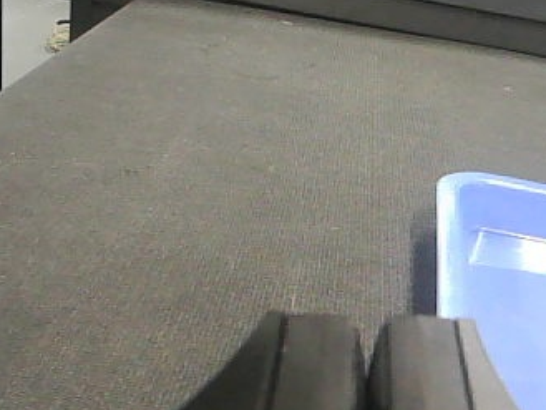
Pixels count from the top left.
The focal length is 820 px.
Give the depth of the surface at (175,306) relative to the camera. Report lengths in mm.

The estimated depth of the surface at (175,306) from the camera is 389mm.

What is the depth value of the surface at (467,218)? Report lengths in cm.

From where the picture was taken, the surface at (467,218) is about 50.1cm away.

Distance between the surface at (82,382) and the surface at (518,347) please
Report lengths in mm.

From the surface at (82,382) to the surface at (518,347) it is 208mm.

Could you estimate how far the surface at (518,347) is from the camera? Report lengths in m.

The surface at (518,347) has a depth from the camera of 0.400m.

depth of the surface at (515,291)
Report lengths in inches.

The z-distance from the camera to the surface at (515,291) is 17.6in.

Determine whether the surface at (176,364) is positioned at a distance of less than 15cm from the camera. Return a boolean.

false

